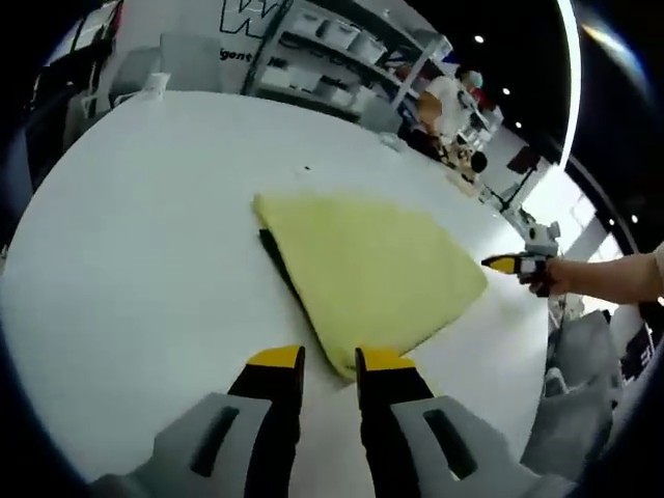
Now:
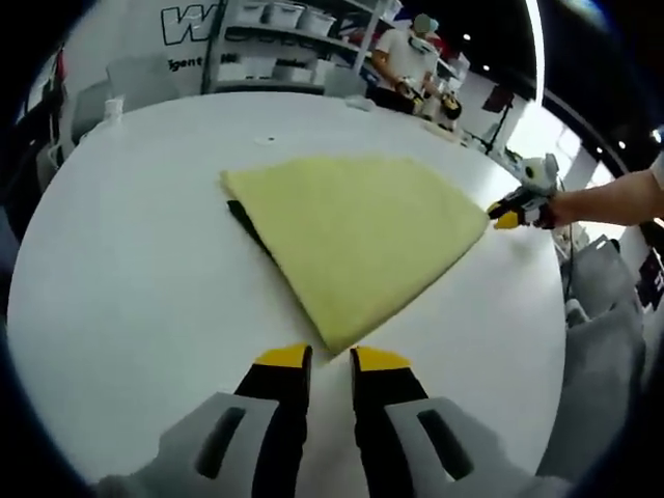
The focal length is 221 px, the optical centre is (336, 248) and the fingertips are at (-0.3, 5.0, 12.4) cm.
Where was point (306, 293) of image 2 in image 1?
[321, 325]
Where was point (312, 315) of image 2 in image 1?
[323, 344]
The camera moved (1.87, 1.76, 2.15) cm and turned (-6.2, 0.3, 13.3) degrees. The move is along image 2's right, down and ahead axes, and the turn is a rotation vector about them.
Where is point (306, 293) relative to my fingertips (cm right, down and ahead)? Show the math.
Same point in image 1: (321, 325)
Lens distortion: small
With the camera's turn undone = (321, 325) rotated by (6.2, -0.3, -13.3) degrees = (335, 301)
Disparity in x = 335 - 306 = 29 px
Pixels from centre = 335 - 336 = -1 px
Depth = (focal length * move right - pixels from centre * move ahead) / disparity = (221 * 1.87 - (-1) * 2.15) / 29 = (413.27 - (-2.15)) / 29 = 415.42 / 29 = 14.3 cm
Right of the camera = (x - centre x) * depth / focal length = (306 - 336) * 14.3 / 221 = -1.9 cm
Down from the camera = (y - centre y) * depth / focal length = (293 - 248) * 14.3 / 221 = 2.9 cm
Offset = (right, down, depth) - fingertips = (-1.9, 2.9, 14.3) - (-0.3, 5.0, 12.4) = (-1.6, -2.1, 1.9) cm
Between the fingers? no
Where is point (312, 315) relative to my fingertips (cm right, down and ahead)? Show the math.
Same point in image 1: (323, 344)
Lens distortion: small
With the camera's turn undone = (323, 344) rotated by (6.2, -0.3, -13.3) degrees = (341, 317)
Disparity in x = 341 - 312 = 29 px
Pixels from centre = 341 - 336 = 5 px
Depth = (focal length * move right - pixels from centre * move ahead) / disparity = (221 * 1.87 - 5 * 2.15) / 29 = (413.27 - 10.75) / 29 = 402.52 / 29 = 13.9 cm
Right of the camera ~ -1.5 cm
Down from the camera ~ 4.4 cm
Offset = (right, down, depth) - fingertips = (-1.5, 4.4, 13.9) - (-0.3, 5.0, 12.4) = (-1.2, -0.6, 1.5) cm
Between the fingers? maybe
